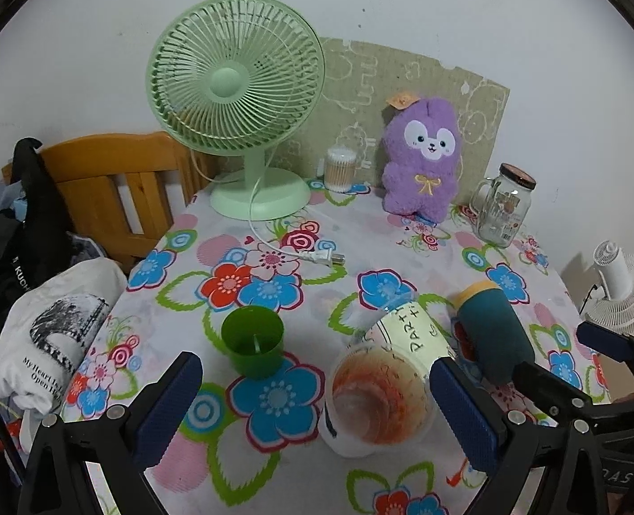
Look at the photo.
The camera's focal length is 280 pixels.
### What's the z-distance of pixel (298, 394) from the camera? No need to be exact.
approx. 0.22 m

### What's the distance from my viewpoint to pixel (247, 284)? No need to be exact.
approx. 0.31 m

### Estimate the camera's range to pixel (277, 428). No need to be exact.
approx. 0.19 m

